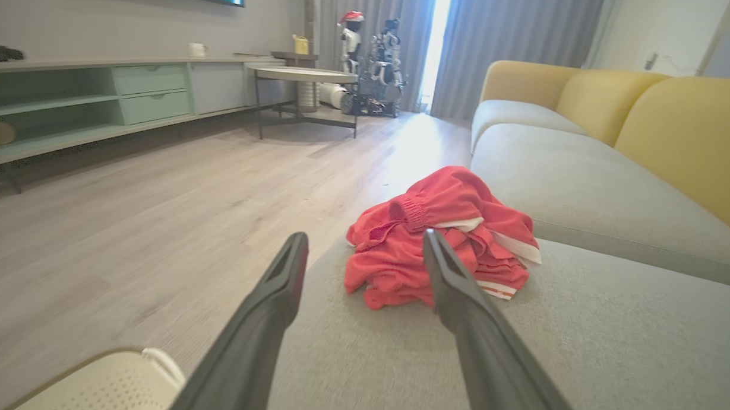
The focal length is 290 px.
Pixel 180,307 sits 2.3 feet from the camera.
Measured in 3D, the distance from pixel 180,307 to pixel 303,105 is 9.2 feet.
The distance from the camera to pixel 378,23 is 11.4 feet.
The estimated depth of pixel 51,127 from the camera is 4.5 feet.
